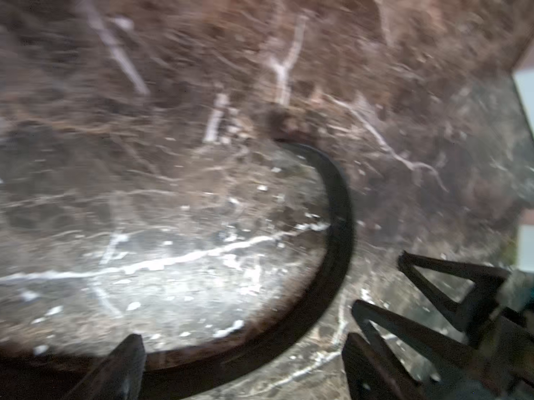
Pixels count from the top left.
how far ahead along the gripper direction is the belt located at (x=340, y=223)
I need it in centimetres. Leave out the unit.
17

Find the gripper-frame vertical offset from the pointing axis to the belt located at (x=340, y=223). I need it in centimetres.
down by 4

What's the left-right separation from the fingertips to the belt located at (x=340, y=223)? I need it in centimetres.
right by 11

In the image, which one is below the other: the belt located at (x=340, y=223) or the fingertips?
the fingertips

